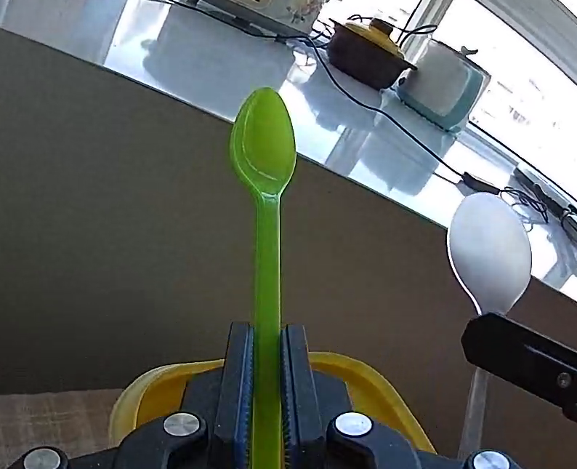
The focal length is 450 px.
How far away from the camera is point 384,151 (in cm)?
44.7

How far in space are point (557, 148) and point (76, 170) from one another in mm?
1271

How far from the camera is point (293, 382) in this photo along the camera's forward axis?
0.302 ft

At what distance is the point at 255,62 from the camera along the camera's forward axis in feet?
1.654

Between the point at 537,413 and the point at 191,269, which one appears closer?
the point at 191,269

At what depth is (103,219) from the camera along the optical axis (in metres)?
0.325

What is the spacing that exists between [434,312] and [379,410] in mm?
180

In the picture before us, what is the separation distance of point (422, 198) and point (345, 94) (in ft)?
0.920

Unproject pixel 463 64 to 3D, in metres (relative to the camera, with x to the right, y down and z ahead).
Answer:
(0.331, -0.315, 0.752)

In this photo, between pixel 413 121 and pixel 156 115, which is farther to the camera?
pixel 413 121

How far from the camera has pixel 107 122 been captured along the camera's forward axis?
0.287 m

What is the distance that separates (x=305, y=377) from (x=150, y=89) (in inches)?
9.68

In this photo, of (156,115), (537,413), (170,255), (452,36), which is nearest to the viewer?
(156,115)

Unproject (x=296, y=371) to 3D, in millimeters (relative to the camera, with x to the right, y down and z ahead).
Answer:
(2, 30, 96)

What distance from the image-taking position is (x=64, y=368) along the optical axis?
0.410m

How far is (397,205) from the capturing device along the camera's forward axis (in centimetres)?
32.9

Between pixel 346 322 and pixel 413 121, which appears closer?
pixel 346 322

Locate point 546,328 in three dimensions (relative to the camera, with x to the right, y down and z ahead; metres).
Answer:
(0.266, 0.097, 0.399)

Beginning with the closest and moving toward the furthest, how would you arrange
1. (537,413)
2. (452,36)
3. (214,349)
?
1. (214,349)
2. (537,413)
3. (452,36)

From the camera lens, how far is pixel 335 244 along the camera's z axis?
34.2 cm

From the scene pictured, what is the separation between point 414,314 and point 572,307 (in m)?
0.184

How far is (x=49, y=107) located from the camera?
27.9cm

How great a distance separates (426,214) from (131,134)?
9.03 inches
